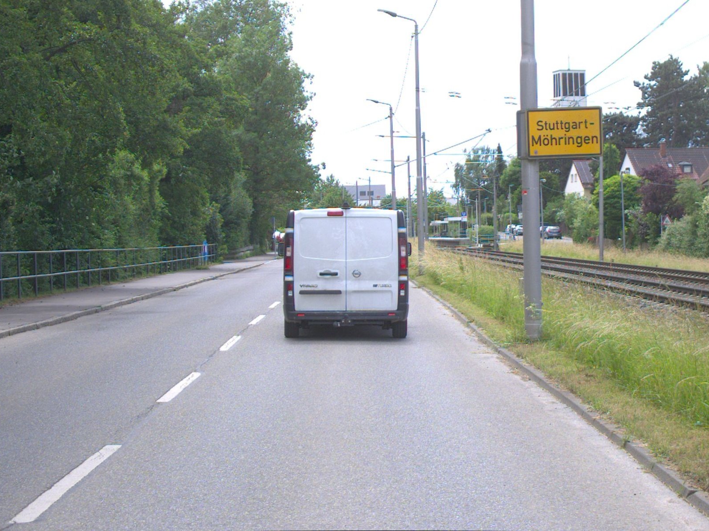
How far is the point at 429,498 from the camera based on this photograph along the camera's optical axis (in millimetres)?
8760

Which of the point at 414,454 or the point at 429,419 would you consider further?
the point at 429,419

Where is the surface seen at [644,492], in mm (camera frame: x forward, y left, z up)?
(9133, -1748, -1360)

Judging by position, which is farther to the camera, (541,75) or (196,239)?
(196,239)

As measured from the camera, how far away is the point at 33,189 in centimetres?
3933

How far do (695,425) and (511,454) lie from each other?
144 cm

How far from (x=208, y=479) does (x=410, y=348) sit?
37.4 ft

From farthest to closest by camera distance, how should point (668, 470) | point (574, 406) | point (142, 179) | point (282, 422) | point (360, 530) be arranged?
point (142, 179) > point (574, 406) > point (282, 422) > point (668, 470) > point (360, 530)

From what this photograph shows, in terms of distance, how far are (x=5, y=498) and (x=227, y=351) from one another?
11120 millimetres

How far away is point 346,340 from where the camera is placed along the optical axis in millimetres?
22065

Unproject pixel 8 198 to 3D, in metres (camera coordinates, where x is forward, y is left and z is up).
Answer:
(35.96, 8.17, 1.56)

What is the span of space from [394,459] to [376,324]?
10.9 metres

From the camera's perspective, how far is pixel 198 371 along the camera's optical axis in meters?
17.3

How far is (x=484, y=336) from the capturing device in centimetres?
2382

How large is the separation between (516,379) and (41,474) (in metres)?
7.44

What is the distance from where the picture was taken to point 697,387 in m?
11.7

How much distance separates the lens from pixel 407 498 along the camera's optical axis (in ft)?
29.1

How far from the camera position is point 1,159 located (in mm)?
38994

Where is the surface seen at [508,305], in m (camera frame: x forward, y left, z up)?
(27.88, -2.82, -0.73)

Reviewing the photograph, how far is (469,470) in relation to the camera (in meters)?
9.90

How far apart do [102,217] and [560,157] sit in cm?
2921

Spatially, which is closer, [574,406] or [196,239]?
[574,406]

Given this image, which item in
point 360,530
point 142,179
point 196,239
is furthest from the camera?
point 196,239
